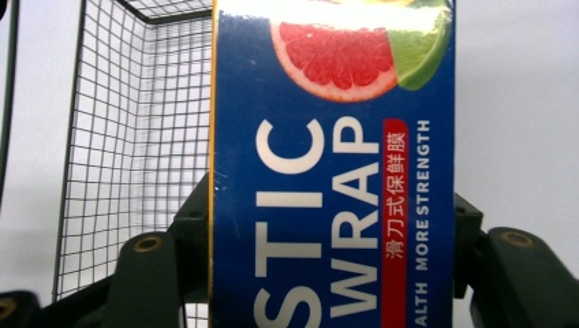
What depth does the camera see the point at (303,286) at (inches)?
2.3
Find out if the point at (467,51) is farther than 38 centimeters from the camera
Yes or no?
No
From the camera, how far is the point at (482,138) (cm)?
21.7
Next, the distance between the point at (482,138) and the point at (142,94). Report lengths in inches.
11.9
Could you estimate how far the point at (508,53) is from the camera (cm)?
21.9
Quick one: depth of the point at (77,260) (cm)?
29.4
